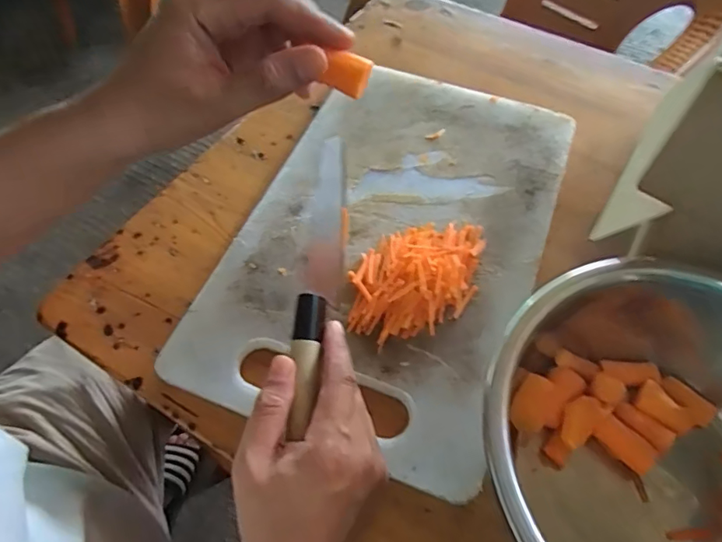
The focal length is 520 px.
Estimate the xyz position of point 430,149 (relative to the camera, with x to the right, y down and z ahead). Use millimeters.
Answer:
(69, -120, 513)

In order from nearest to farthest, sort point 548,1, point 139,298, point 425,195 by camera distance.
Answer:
1. point 139,298
2. point 425,195
3. point 548,1

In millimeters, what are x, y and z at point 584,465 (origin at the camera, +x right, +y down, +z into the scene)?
(158, 137, 366)

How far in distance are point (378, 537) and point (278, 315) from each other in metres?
0.175

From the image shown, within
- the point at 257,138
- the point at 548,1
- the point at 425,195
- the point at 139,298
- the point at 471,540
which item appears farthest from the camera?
the point at 548,1

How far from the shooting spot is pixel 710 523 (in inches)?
13.44

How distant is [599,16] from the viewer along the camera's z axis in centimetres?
108.6

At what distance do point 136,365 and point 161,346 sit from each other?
2.3cm

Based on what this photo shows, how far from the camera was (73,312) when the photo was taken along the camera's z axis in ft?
1.395

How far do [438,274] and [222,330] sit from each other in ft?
0.572

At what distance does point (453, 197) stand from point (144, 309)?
0.288 meters

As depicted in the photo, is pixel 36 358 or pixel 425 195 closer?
pixel 425 195

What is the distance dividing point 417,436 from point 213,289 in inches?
7.84

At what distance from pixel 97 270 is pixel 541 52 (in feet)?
1.754

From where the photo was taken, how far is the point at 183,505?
0.889m

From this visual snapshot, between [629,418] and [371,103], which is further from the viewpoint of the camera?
[371,103]

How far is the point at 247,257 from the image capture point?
0.441 metres

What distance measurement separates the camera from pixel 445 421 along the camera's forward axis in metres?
0.367

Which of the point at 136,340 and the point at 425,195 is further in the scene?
the point at 425,195

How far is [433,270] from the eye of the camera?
1.356 feet

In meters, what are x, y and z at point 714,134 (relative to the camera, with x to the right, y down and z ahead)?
(0.213, -0.082, 0.313)

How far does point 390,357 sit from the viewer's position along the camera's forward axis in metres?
0.394

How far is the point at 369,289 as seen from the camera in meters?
0.416
